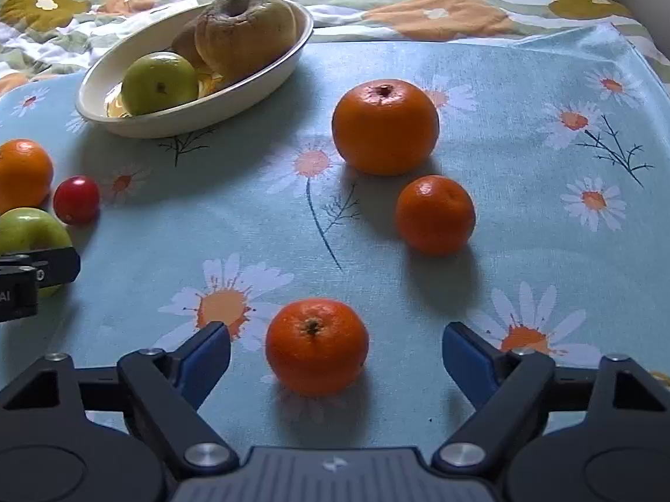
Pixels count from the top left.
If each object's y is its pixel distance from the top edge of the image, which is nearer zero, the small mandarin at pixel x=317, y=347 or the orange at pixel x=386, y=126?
the orange

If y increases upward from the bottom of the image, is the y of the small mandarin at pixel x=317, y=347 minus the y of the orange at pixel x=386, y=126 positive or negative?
negative

